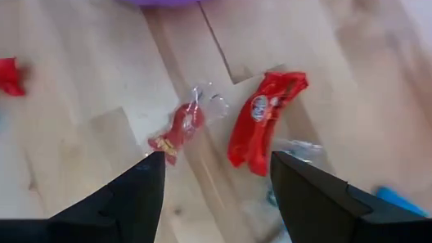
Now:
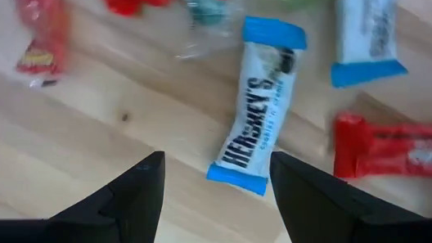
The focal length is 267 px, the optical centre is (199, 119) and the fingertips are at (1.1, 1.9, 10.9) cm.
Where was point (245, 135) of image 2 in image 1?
out of view
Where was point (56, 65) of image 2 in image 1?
[173, 159]
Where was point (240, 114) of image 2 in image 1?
out of view
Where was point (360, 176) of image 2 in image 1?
out of view
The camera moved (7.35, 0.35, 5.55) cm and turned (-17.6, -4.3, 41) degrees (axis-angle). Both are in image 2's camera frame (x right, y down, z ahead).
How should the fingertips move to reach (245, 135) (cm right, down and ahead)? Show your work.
In image 1: out of view, so can't triangulate
Depth by eye ≈ 14.4 cm
Right of the camera = (x − centre x) × depth ÷ focal length = (245 − 199) × 14.4 ÷ 267 = 2.5 cm
Down from the camera = (y − centre y) × depth ÷ focal length = (135 − 119) × 14.4 ÷ 267 = 0.9 cm
Offset = (right, down, depth) − fingertips = (2.5, 0.9, 14.4) − (1.1, 1.9, 10.9) = (1.4, -1.0, 3.5) cm
Is that point where the fingertips would close? no
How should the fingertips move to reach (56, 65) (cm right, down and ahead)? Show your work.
In image 1: (173, 159)
Lens distortion: small
With the camera's turn undone = (173, 159) rotated by (17.6, 4.3, -41) degrees = (196, 83)
Disparity in x = 196 − 56 = 140 px
Pixels from centre = 196 − 199 = -3 px
Depth = (focal length × move right − pixels from centre × move ahead) ÷ disparity = (267 × 7.35 − (-3) × 5.55) ÷ 140 = (1962.45 − (-16.65)) ÷ 140 = 1979.1 ÷ 140 = 14.1 cm
Right of the camera = (x − centre x) × depth ÷ focal length = (56 − 199) × 14.1 ÷ 267 = -7.6 cm
Down from the camera = (y − centre y) × depth ÷ focal length = (65 − 119) × 14.1 ÷ 267 = -2.9 cm
Offset = (right, down, depth) − fingertips = (-7.6, -2.9, 14.1) − (1.1, 1.9, 10.9) = (-8.7, -4.8, 3.2) cm
Is that point where the fingertips would close? no
